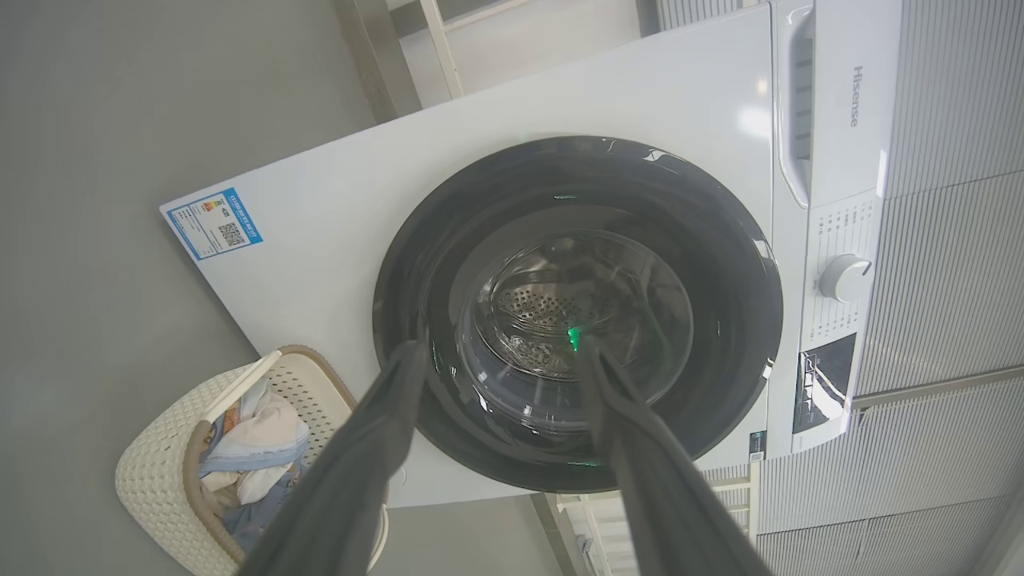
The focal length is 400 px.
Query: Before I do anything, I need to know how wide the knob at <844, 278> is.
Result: Somewhere near 5.4 centimetres.
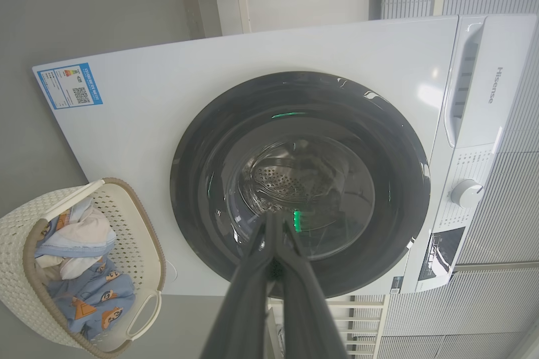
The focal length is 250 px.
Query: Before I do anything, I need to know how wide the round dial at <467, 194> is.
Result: Somewhere near 5.3 centimetres.
